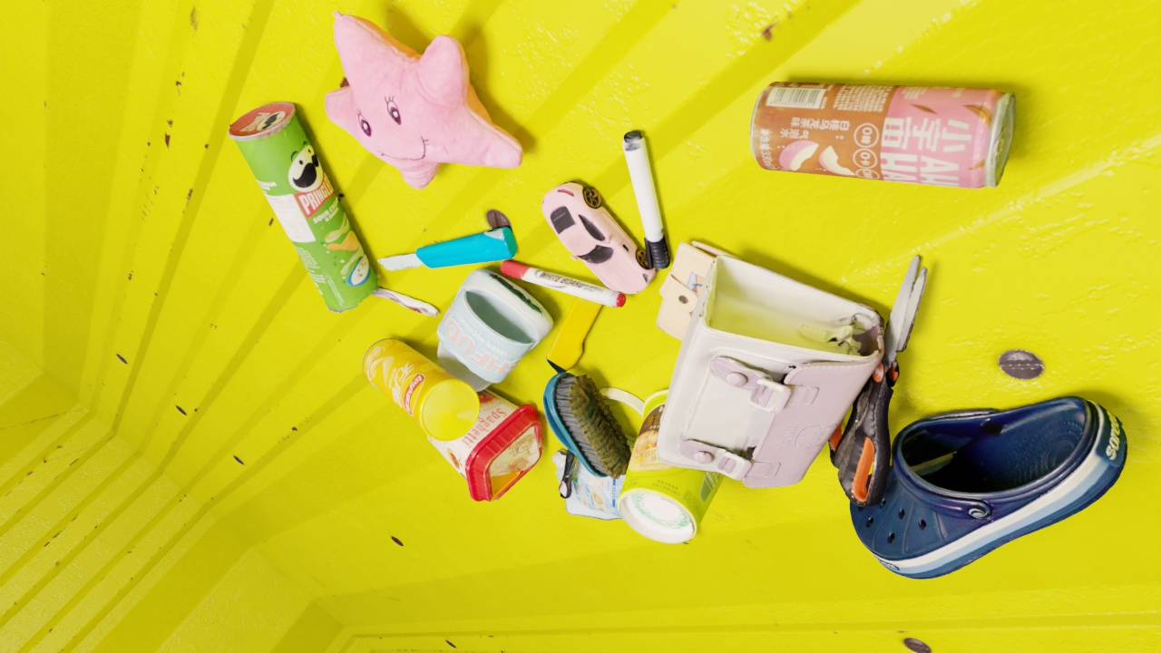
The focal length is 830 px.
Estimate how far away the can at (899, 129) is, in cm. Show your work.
Edges: (750, 122), (1010, 141)
Actual size ≈ 16.2 cm
Apparent size = √((1010 - 750)² + (141 - 122)²) = 261 px
Distance = focal length × actual size / apparent size = 830 × 16.2 / 261 = 51.5 cm
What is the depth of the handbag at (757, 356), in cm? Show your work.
Edges: (805, 284), (734, 480)
Actual size ≈ 17.4 cm
Apparent size = √((805 - 734)² + (480 - 284)²) = 208 px
Distance = focal length × actual size / apparent size = 830 × 17.4 / 208 = 69.4 cm
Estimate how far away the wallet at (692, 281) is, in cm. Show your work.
Edges: (710, 245), (659, 328)
Actual size ≈ 8.5 cm
Apparent size = √((710 - 659)² + (328 - 245)²) = 97 px
Distance = focal length × actual size / apparent size = 830 × 8.5 / 97 = 72.7 cm
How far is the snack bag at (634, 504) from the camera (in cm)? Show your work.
Edges: (555, 474), (694, 535)
Actual size ≈ 18.8 cm
Apparent size = √((694 - 555)² + (535 - 474)²) = 152 px
Distance = focal length × actual size / apparent size = 830 × 18.8 / 152 = 102.7 cm
